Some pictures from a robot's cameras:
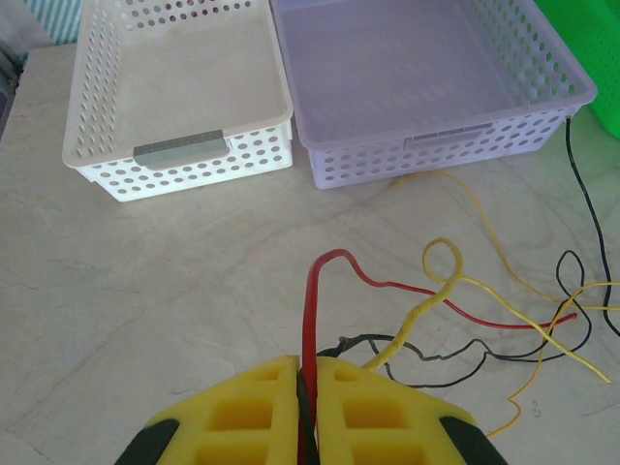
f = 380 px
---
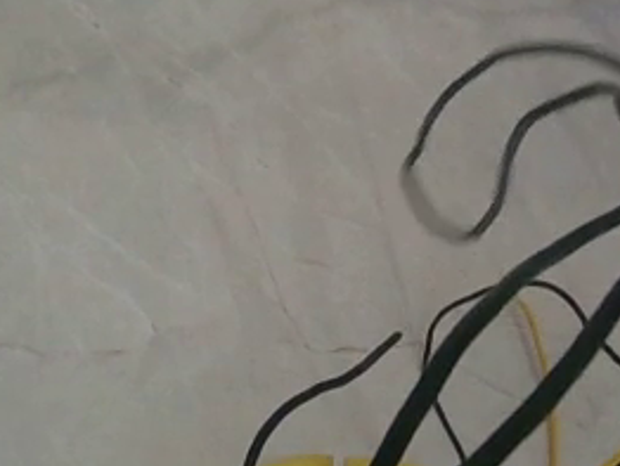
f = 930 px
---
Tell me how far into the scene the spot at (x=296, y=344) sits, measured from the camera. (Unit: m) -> It's 0.293 m away.
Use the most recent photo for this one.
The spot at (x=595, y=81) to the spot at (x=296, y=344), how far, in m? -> Just about 0.139 m.
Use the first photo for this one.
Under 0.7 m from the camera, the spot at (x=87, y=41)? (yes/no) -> Yes
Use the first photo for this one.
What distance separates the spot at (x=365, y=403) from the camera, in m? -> Around 0.072 m.
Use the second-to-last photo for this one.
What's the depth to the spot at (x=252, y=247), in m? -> It's about 0.368 m away.
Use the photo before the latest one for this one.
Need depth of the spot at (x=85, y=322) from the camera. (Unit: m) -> 0.348 m, roughly.
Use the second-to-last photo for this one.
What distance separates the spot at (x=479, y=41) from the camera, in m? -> 0.463 m from the camera.
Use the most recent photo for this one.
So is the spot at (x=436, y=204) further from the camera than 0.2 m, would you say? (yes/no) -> Yes
